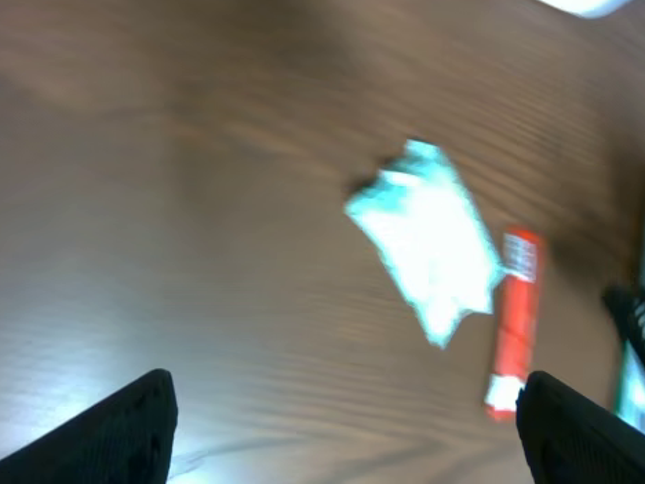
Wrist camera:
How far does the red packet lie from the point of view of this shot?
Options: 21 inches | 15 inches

15 inches

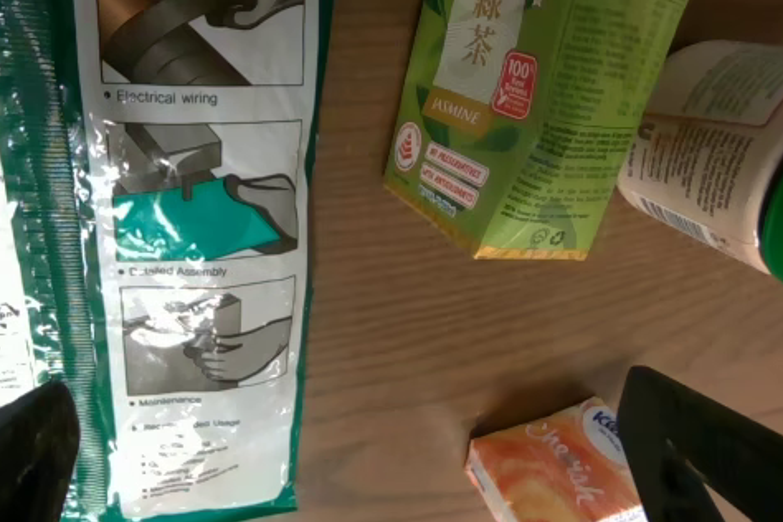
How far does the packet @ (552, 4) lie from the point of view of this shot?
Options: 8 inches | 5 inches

5 inches

